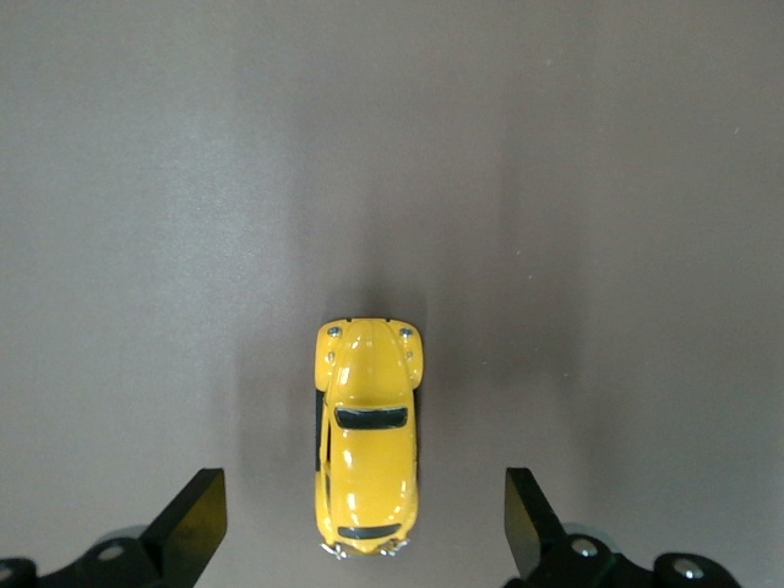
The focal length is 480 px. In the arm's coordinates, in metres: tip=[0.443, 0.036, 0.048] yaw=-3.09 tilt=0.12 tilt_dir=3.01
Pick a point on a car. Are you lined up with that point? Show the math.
Car: at (366, 440)
Going straight down, the gripper lands at: (362, 445)
Gap right in the picture ≈ 0.002 m
Gap up in the picture ≈ 0.002 m
Picture right, in the arm's axes = (cos(yaw), sin(yaw)) = (cos(-3.09), sin(-3.09)) = (-0.999, -0.052)
Picture up, in the arm's axes = (-sin(yaw), cos(yaw)) = (0.052, -0.999)
Move = gap right × picture right + gap up × picture up = 0.002 × (-0.999, -0.052) + 0.002 × (0.052, -0.999) = (-0.002, -0.002) m
New position = tip + move = (0.443, 0.036) + (-0.002, -0.002) = (0.441, 0.034) m
Length of the move = √((-0.002)² + (-0.002)²) = 0.003 m
Lined up (within 0.02 m)? 0.003 < 0.02, so yes
